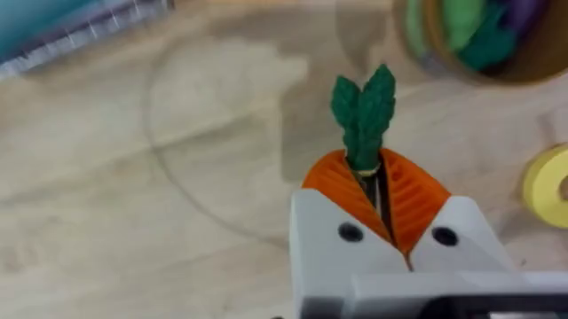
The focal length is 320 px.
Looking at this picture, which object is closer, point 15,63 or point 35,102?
point 15,63

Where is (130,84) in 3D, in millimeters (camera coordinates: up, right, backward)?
(88, -170, -362)

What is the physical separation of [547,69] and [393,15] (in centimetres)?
14.7

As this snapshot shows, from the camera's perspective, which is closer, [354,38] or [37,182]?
[354,38]

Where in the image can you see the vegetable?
[364, 112]

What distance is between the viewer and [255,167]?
1.218 ft

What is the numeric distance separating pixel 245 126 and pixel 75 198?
0.730ft

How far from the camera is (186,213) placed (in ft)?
1.255

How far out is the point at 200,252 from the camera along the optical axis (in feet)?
1.272

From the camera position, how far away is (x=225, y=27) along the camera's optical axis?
34.7cm

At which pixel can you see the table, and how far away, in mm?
(133, 177), 379 mm

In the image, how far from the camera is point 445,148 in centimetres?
35.8

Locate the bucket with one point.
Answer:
(484, 40)

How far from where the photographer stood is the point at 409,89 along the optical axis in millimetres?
349

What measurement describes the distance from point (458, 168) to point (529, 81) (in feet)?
0.407

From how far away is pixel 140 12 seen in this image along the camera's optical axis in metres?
0.332

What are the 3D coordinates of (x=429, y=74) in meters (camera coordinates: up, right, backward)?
(0.094, 0.159, -0.347)

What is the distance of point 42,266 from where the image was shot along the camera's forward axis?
398 mm

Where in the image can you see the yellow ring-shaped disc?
(549,185)

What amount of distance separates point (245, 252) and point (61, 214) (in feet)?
0.742

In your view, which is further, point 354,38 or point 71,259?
point 71,259
